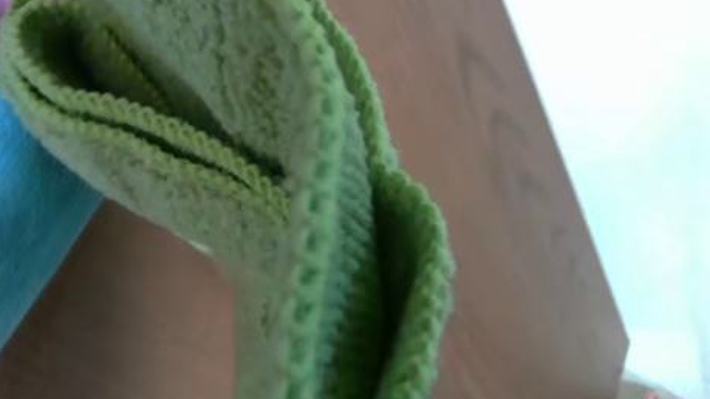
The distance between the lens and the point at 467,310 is 53.0 centimeters.
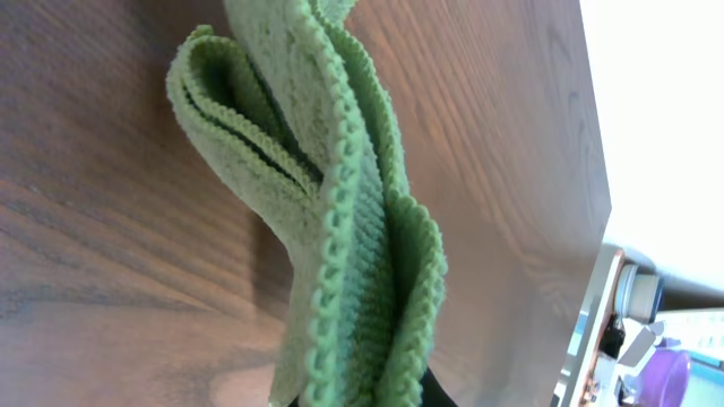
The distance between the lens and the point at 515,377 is 60.3 centimeters.
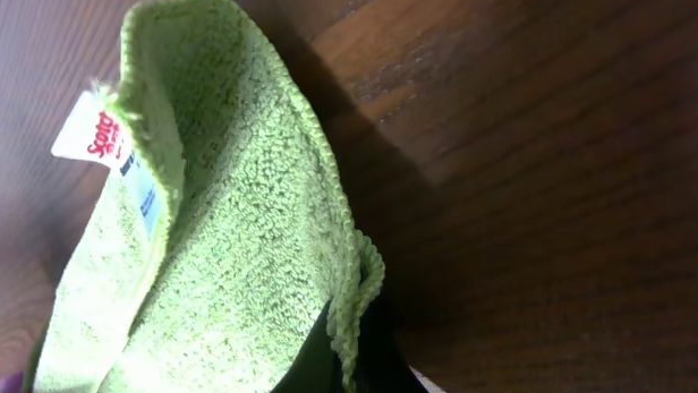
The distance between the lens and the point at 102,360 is 19.6 centimeters.
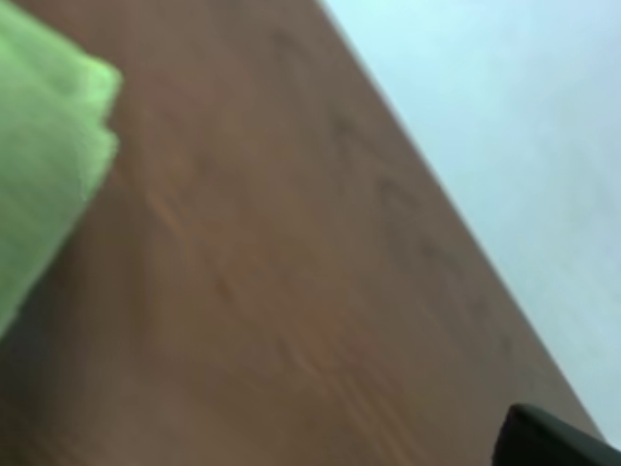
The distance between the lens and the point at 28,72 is 24.6 centimeters.
